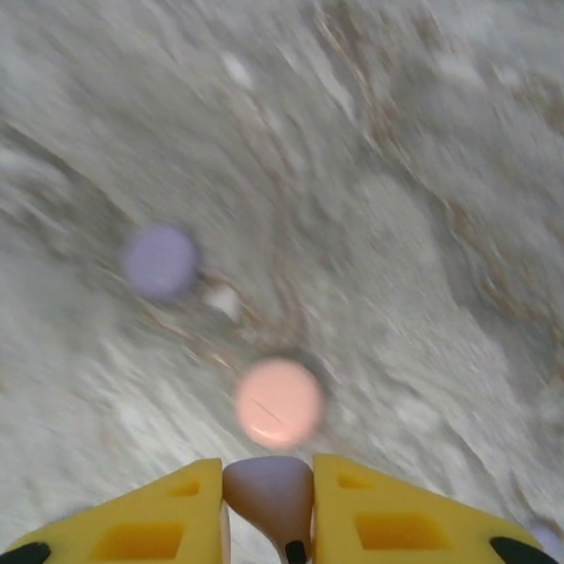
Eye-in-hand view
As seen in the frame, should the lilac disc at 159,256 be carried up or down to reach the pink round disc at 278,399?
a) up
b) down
b) down

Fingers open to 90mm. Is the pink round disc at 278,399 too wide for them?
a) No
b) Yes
a) No

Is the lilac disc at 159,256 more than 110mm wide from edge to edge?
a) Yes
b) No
b) No

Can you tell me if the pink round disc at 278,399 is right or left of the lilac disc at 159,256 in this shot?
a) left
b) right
b) right

